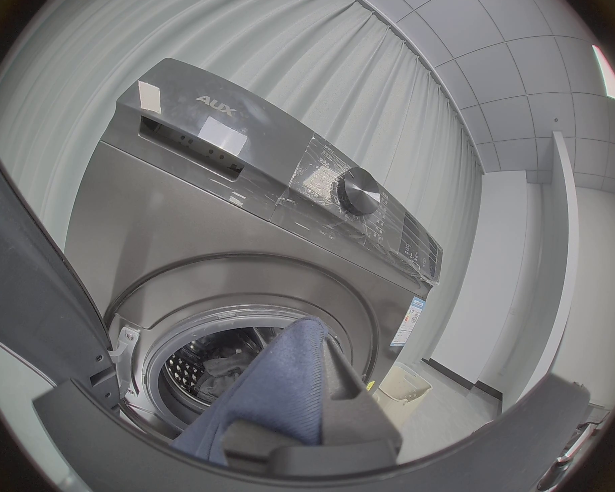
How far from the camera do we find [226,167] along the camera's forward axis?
151 mm

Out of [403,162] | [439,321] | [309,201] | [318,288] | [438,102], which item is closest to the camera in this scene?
[309,201]

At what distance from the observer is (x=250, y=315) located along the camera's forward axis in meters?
0.187

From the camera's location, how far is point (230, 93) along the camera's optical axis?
0.445ft

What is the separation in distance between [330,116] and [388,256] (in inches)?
31.78

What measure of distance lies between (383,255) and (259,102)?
252mm

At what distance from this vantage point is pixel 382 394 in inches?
29.84

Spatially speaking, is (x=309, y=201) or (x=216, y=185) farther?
(x=309, y=201)

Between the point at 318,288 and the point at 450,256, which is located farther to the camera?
the point at 450,256

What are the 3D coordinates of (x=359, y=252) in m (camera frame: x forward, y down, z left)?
(0.225, 0.008, -0.068)

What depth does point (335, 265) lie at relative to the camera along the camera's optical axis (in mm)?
216

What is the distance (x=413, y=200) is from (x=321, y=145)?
3.706 ft

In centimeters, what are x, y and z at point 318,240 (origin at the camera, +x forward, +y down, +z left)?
(19.9, -0.6, -1.2)

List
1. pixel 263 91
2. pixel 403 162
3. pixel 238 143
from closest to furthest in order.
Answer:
pixel 238 143, pixel 263 91, pixel 403 162

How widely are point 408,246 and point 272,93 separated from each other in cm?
81.2

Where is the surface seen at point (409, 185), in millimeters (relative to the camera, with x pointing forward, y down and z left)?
(1009, -396, -674)

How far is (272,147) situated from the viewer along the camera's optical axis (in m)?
0.159

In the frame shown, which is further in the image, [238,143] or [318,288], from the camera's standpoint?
[318,288]

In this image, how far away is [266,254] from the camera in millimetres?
185

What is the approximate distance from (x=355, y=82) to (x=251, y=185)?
111.2cm

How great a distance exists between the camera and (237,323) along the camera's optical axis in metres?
0.180

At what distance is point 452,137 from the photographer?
125.1cm

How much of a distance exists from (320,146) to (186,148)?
5.72 inches
